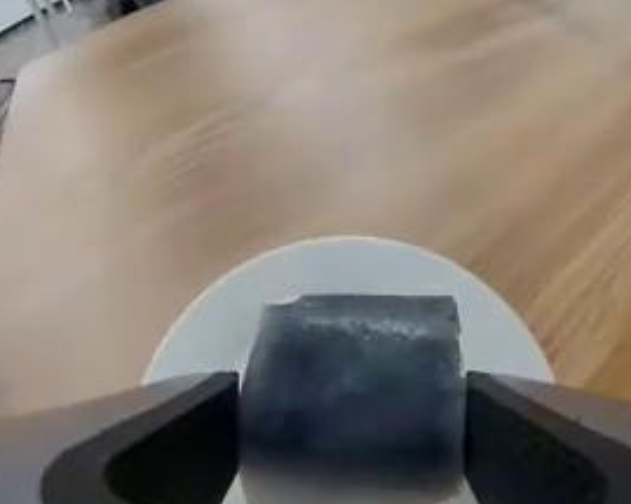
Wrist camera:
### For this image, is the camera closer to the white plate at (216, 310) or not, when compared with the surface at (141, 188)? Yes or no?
yes

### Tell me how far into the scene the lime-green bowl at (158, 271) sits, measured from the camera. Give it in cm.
I can't answer that: there isn't a lime-green bowl in the photo.

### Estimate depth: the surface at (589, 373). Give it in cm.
11.9 centimeters

